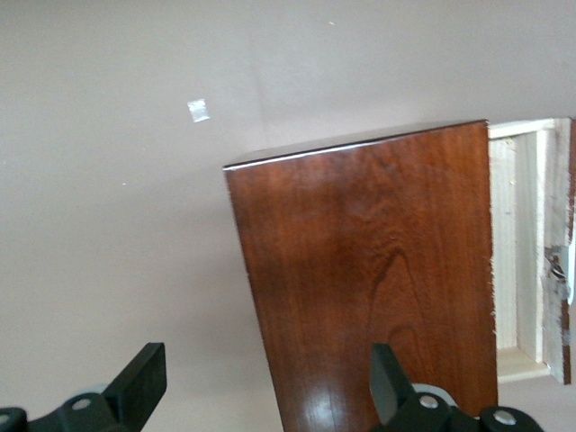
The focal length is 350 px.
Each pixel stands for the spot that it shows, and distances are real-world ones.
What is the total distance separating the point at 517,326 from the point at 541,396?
31.0cm

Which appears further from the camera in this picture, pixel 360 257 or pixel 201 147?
pixel 201 147

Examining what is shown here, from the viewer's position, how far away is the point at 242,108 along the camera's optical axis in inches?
20.51

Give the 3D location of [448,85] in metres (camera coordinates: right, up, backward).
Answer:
(0.235, 0.200, -0.516)

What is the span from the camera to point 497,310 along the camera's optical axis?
47.5cm

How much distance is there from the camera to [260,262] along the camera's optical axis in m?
0.36

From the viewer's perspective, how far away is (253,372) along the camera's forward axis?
633 mm

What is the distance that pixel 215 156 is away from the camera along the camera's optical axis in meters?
0.54

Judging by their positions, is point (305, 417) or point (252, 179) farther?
point (305, 417)

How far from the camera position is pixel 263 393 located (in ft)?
2.12

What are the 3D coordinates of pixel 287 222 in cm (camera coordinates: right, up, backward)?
(-0.3, -0.3, -34.8)

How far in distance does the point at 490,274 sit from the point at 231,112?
402 millimetres

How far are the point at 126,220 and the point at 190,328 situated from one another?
21.5 cm

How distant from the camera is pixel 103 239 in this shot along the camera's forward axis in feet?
1.86

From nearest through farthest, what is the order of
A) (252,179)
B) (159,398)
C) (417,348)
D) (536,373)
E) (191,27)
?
1. (159,398)
2. (252,179)
3. (417,348)
4. (536,373)
5. (191,27)

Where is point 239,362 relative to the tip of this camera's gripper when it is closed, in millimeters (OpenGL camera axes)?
(-82, -195, -463)

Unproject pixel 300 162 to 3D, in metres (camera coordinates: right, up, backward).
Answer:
(0.009, 0.055, -0.334)

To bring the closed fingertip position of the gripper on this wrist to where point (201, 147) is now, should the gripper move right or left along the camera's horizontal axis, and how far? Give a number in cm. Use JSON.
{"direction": "left", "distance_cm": 12.7}

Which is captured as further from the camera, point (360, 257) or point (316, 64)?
point (316, 64)

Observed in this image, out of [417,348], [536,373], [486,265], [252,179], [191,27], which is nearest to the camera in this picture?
[252,179]

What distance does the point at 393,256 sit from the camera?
0.36 m

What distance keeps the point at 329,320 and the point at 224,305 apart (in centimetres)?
27.6

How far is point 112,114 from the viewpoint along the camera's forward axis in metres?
0.52

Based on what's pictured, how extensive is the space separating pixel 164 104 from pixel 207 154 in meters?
0.10

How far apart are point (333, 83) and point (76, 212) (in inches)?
17.82

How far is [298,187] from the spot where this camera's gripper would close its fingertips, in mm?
200

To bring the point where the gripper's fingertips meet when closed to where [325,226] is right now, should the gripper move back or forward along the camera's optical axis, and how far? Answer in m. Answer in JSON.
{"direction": "forward", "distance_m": 0.185}
